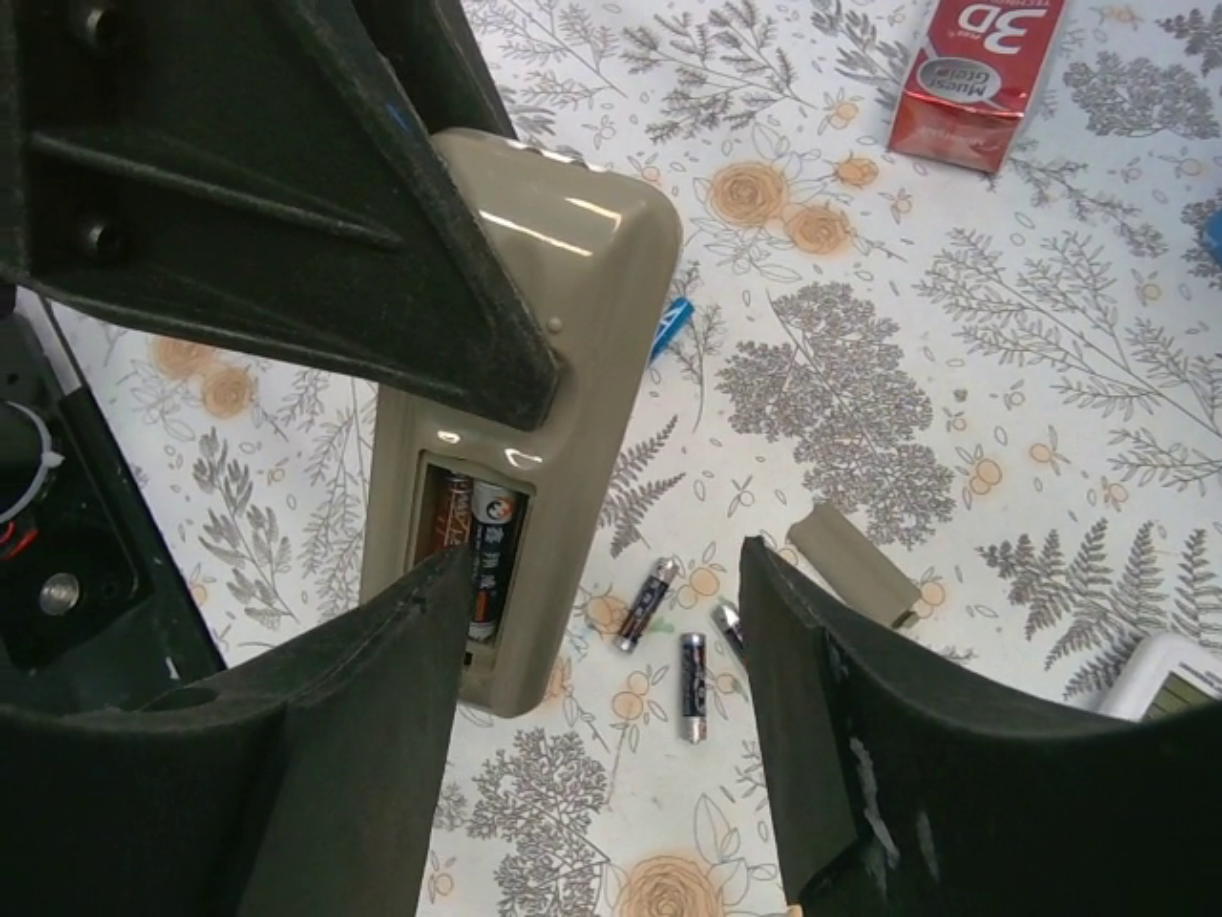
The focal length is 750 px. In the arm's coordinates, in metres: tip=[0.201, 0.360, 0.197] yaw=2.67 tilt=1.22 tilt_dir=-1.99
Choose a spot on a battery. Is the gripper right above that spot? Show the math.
Battery: pixel (694, 644)
Spot straight below the gripper: (665, 655)
Offset right in the picture ≈ 0.013 m
Offset up in the picture ≈ 0.003 m
Picture right, in the arm's axes = (cos(yaw), sin(yaw)) = (cos(2.67), sin(2.67)) = (-0.891, 0.454)
Picture up, in the arm's axes = (-sin(yaw), cos(yaw)) = (-0.454, -0.891)
Move = offset right * picture right + offset up * picture up = 0.013 * (-0.891, 0.454) + 0.003 * (-0.454, -0.891) = (-0.013, 0.003) m
Goal = tip + move = (0.201, 0.360) + (-0.013, 0.003) = (0.188, 0.363) m
Distance to move = sqrt((-0.013)^2 + 0.003^2) = 0.013 m
Lined up (within 0.02 m)? 0.013 < 0.02, so yes
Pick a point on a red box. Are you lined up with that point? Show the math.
Red box: pixel (974, 77)
Spot straight below the gripper: (665, 655)
Offset right in the picture ≈ 0.150 m
Offset up in the picture ≈ 0.253 m
Picture right, in the arm's axes = (cos(yaw), sin(yaw)) = (cos(2.67), sin(2.67)) = (-0.891, 0.454)
Picture up, in the arm's axes = (-sin(yaw), cos(yaw)) = (-0.454, -0.891)
Move = offset right * picture right + offset up * picture up = 0.150 * (-0.891, 0.454) + 0.253 * (-0.454, -0.891) = (-0.249, -0.157) m
Goal = tip + move = (0.201, 0.360) + (-0.249, -0.157) = (-0.048, 0.203) m
Distance to move = sqrt((-0.249)^2 + (-0.157)^2) = 0.294 m
Lined up (within 0.02 m)? 0.294 >= 0.02, so no
